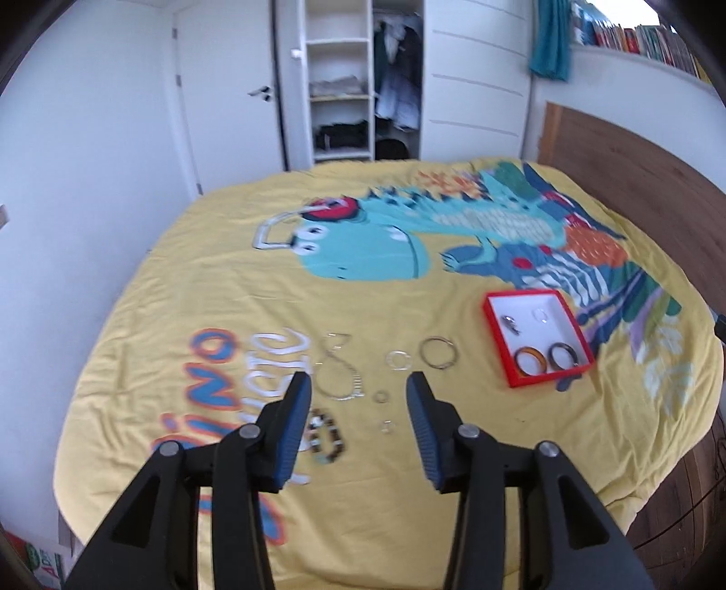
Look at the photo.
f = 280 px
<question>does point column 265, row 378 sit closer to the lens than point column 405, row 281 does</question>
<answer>Yep</answer>
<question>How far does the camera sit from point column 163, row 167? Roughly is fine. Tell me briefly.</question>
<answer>Around 1539mm.</answer>
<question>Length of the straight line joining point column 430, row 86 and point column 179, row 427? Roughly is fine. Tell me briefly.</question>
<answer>About 1798mm, straight-line.</answer>
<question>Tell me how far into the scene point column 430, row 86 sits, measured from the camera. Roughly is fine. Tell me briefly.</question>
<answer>Around 1171mm.</answer>
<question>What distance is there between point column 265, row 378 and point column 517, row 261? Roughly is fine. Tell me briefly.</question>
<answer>That's roughly 678mm.</answer>
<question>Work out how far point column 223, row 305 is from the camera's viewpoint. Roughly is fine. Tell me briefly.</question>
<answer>It's 567mm away.</answer>
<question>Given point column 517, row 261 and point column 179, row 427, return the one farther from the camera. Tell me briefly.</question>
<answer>Point column 517, row 261 is the farther one.</answer>
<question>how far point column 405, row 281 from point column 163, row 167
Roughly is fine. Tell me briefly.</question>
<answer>Around 2105mm.</answer>
